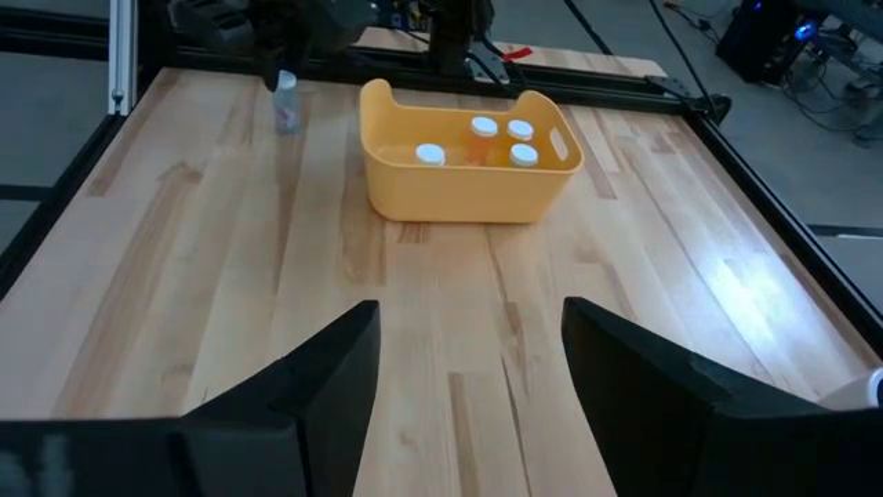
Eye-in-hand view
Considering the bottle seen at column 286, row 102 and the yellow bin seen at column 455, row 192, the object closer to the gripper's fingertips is the yellow bin.
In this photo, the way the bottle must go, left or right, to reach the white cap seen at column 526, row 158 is right.
